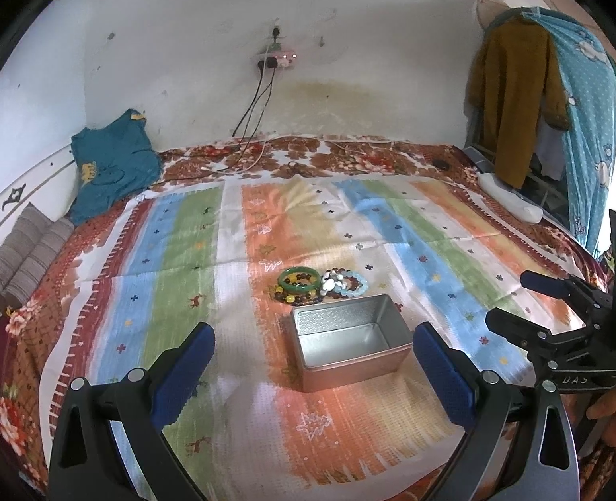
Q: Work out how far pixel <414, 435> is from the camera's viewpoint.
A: 8.1in.
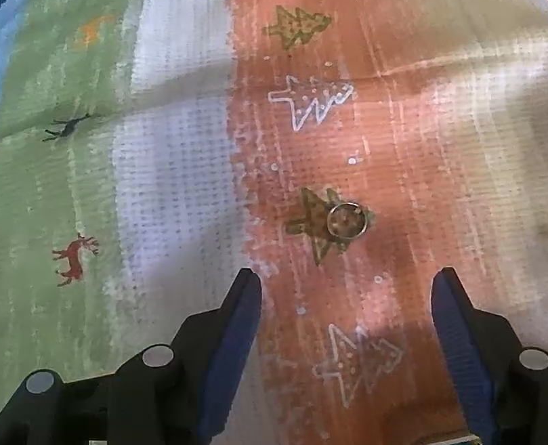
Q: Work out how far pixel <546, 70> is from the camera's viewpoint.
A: 7.7in.
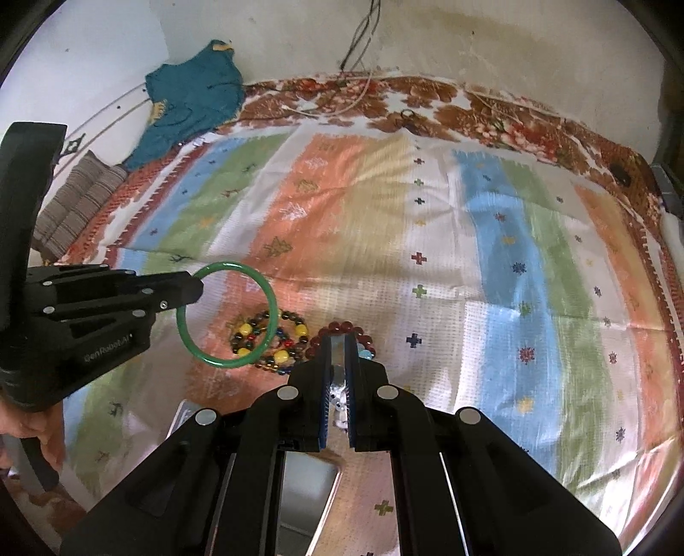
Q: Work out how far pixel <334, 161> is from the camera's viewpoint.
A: 17.9in.
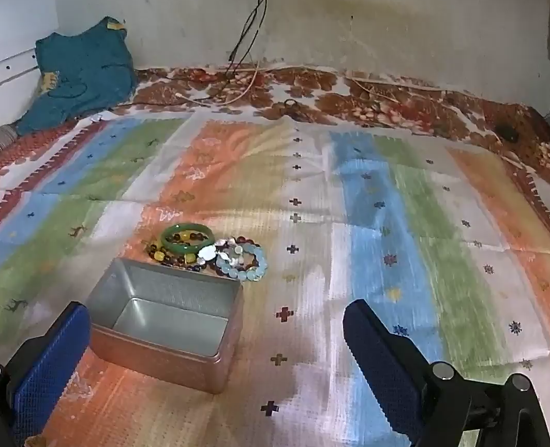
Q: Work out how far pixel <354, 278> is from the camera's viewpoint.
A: 15.7in.
